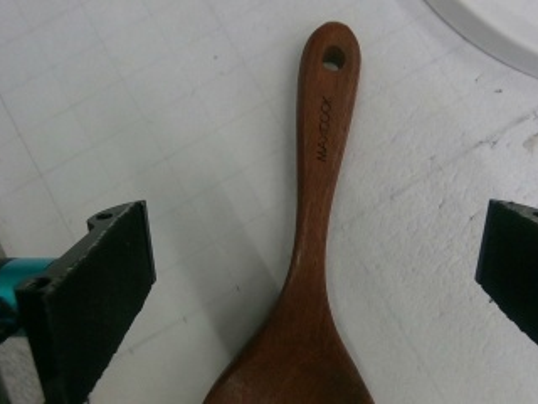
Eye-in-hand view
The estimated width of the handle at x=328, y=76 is 18 millimetres.
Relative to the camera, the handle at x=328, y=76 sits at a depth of 139 millimetres.
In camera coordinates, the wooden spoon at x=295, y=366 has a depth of 128 millimetres.
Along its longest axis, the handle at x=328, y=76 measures 91 millimetres.
